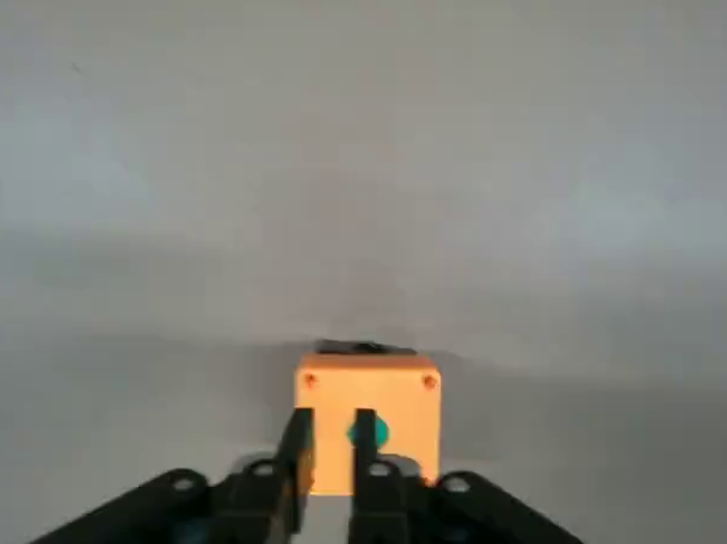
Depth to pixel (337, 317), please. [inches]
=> 12.8 in
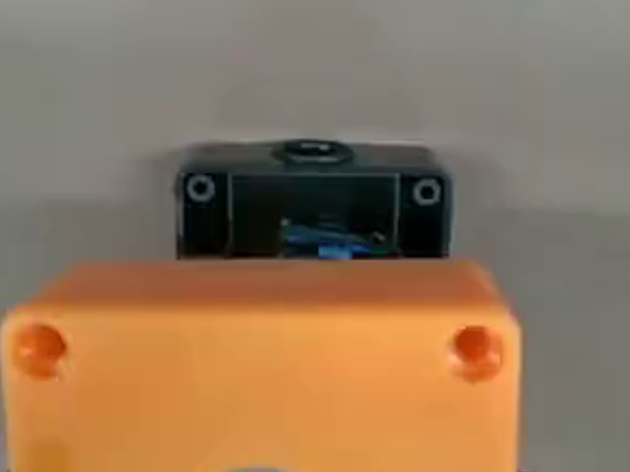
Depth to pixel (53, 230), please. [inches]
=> 9.7 in
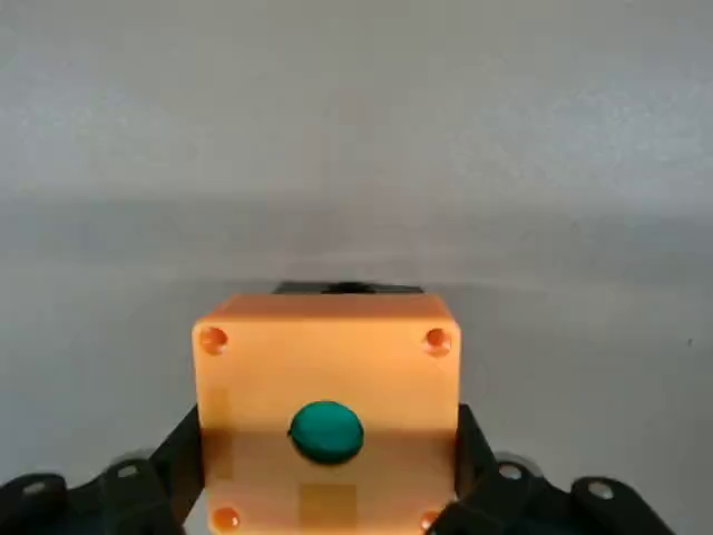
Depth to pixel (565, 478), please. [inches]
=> 8.5 in
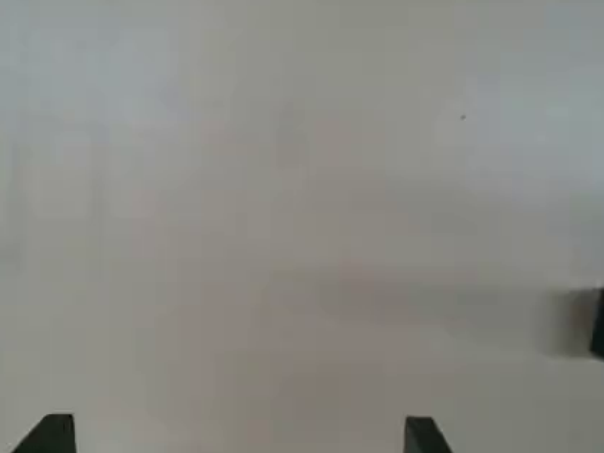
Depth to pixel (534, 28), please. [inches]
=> 22.2 in
